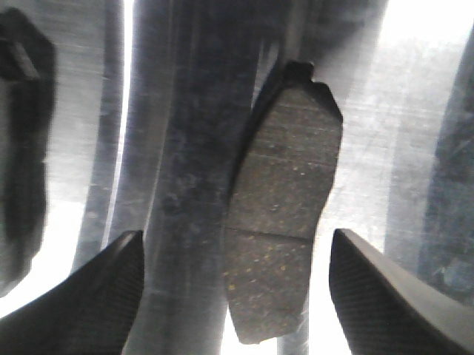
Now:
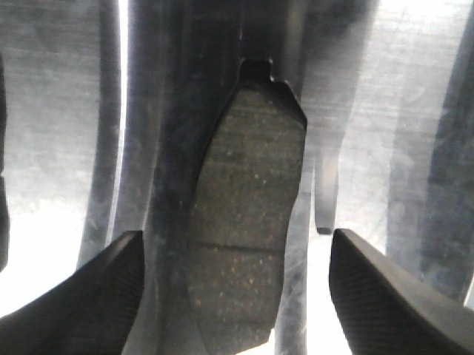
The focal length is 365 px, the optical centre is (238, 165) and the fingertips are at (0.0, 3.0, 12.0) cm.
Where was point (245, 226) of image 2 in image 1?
[281, 216]
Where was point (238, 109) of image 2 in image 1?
[282, 105]
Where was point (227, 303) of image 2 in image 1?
[259, 290]
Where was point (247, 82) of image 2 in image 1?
[290, 82]
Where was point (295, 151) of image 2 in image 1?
[333, 146]
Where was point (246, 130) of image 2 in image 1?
[289, 125]
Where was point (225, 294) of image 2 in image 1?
[257, 281]
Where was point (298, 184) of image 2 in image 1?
[333, 177]
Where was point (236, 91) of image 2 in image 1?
[280, 89]
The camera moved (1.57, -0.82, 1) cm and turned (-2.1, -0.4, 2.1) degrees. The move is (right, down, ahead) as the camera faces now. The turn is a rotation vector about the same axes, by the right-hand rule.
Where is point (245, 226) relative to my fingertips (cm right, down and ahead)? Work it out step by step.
In image 1: (281, 216)
Lens distortion: small
Without the rotation = (281, 216) rotated by (2.1, 0.4, -2.1) degrees = (285, 201)
Shift in x = 285 - 245 = 40 px
Pixels from centre = 285 - 238 = 47 px
Depth = (focal length * move right - pixels from centre * move ahead) / shift = (365 * 1.57 - 47 * 1) / 40 = (573.05 - 47) / 40 = 526.05 / 40 = 13.2 cm
Right of the camera = (x - centre x) * depth / focal length = (245 - 238) * 13.2 / 365 = 0.3 cm
Down from the camera = (y - centre y) * depth / focal length = (226 - 165) * 13.2 / 365 = 2.2 cm
From the fingertips = (right, down, depth) - fingertips = (0.3, 2.2, 13.2) - (0.0, 3.0, 12.0) = (0.3, -0.8, 1.2) cm
Between the fingers? maybe
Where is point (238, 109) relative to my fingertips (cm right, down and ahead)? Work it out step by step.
In image 1: (282, 105)
Lens distortion: small
Without the rotation = (282, 105) rotated by (2.1, 0.4, -2.1) degrees = (282, 89)
Shift in x = 282 - 238 = 44 px
Pixels from centre = 282 - 238 = 44 px
Depth = (focal length * move right - pixels from centre * move ahead) / shift = (365 * 1.57 - 44 * 1) / 44 = (573.05 - 44) / 44 = 529.05 / 44 = 12.0 cm
Right of the camera = (x - centre x) * depth / focal length = (238 - 238) * 12.0 / 365 = 0.0 cm
Down from the camera = (y - centre y) * depth / focal length = (109 - 165) * 12.0 / 365 = -1.8 cm
From the fingertips = (right, down, depth) - fingertips = (0.0, -1.8, 12.0) - (0.0, 3.0, 12.0) = (0.0, -4.8, 0.0) cm
Between the fingers? no
